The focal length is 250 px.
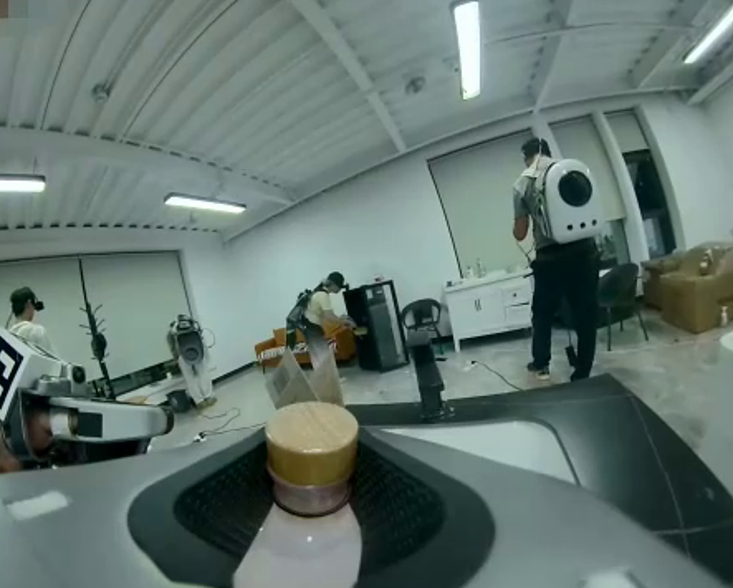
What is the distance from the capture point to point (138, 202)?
2360 millimetres

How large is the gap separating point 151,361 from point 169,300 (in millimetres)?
1103

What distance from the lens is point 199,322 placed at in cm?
378.8

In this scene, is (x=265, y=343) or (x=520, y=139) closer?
(x=520, y=139)

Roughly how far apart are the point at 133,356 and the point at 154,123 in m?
3.331

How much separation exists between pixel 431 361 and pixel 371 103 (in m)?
2.500

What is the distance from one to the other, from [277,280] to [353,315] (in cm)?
196.7

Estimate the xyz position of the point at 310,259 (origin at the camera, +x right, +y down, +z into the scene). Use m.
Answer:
(-0.913, -0.581, 4.018)

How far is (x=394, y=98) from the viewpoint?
2.303 meters

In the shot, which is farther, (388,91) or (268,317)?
(268,317)

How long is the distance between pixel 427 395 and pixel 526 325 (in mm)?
2773

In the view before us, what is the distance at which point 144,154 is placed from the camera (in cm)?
161.6

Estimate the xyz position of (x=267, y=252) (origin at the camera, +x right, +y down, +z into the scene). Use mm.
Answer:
(-1783, -776, 4278)

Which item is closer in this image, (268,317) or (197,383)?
(197,383)

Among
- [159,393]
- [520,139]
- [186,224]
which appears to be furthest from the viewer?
[186,224]

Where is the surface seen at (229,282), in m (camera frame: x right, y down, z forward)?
(-2.719, -0.262, 4.500)

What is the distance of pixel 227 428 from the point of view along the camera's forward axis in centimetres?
203.1

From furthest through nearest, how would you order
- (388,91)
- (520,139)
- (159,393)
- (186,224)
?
(186,224), (520,139), (159,393), (388,91)

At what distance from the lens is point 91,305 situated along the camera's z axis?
7.502ft

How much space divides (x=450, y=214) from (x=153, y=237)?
4646 millimetres

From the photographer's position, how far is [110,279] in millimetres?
2586

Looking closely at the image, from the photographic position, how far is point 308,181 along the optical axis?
3.688 metres

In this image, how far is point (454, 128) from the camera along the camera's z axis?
2.903 m
